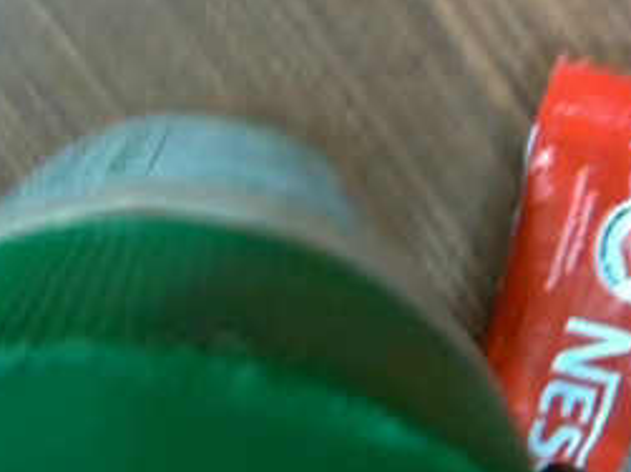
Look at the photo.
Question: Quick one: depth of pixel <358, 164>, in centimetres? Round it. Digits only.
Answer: 13

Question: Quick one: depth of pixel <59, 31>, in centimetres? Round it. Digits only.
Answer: 12

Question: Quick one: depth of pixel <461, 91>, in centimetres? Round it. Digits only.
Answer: 13

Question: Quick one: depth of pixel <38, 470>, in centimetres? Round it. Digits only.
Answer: 5

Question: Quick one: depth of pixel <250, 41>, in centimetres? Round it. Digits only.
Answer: 12

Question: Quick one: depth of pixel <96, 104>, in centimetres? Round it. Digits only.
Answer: 12

